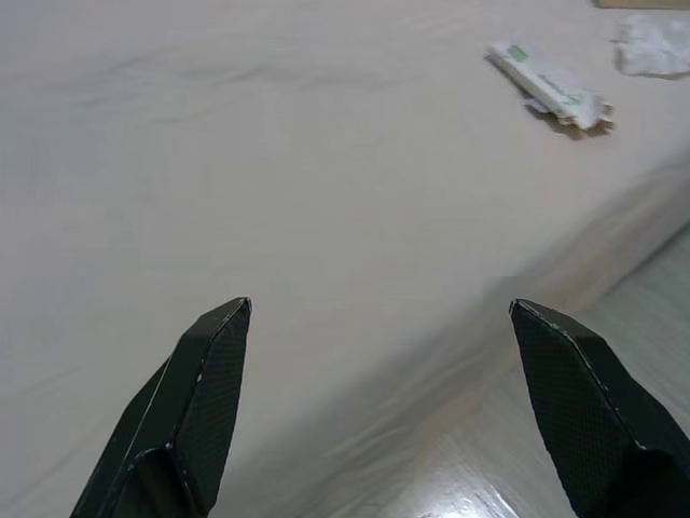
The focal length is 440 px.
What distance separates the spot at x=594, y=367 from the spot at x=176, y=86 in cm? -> 43.7 centimetres.
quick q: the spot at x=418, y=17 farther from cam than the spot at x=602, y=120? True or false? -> True.
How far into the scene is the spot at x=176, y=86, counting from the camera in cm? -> 41.8 centimetres.
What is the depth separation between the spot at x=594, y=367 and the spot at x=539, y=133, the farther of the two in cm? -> 29.3 centimetres.
